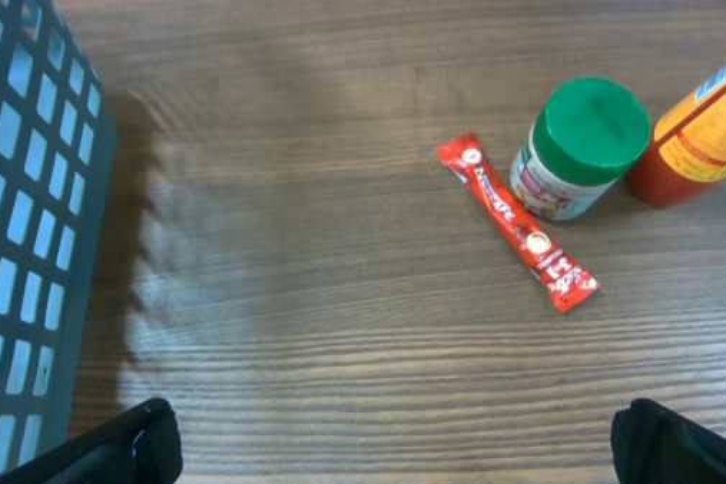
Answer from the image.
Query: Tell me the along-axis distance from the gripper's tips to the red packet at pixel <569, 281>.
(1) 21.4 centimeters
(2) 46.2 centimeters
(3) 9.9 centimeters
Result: 1
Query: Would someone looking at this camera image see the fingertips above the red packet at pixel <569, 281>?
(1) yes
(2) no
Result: 2
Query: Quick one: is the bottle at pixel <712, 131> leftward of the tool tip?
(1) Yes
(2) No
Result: 2
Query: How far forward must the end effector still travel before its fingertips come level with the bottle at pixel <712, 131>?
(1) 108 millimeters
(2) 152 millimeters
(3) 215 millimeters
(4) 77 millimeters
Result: 3
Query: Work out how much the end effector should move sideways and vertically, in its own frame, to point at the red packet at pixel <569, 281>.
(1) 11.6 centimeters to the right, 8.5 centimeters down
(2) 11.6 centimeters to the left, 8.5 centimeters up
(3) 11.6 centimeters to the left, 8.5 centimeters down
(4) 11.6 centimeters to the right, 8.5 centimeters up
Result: 1
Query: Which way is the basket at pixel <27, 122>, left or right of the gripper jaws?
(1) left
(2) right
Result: 1
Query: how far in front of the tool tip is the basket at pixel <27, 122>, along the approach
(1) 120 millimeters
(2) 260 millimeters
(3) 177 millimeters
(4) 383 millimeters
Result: 3
